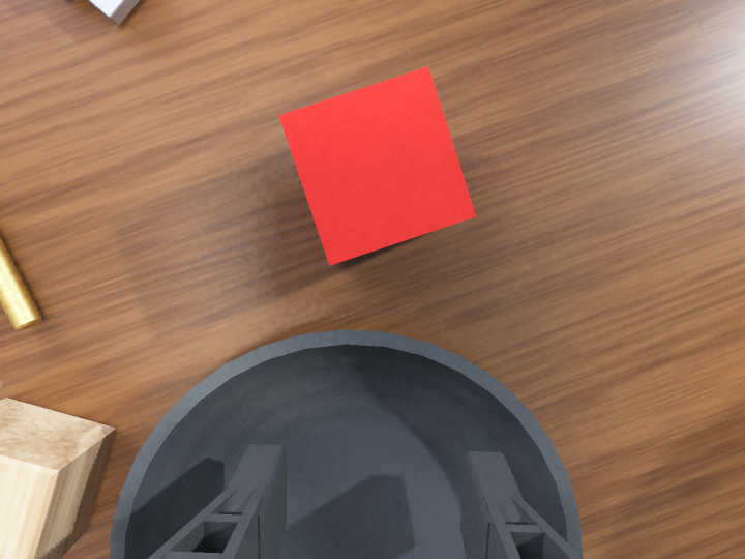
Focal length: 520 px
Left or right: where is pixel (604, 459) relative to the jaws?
Right
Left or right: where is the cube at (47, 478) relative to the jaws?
Left
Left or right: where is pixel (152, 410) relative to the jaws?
Left
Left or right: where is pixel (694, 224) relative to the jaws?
Right
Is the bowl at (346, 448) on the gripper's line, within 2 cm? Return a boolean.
True
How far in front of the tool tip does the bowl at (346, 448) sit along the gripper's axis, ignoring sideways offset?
About 0.012 m
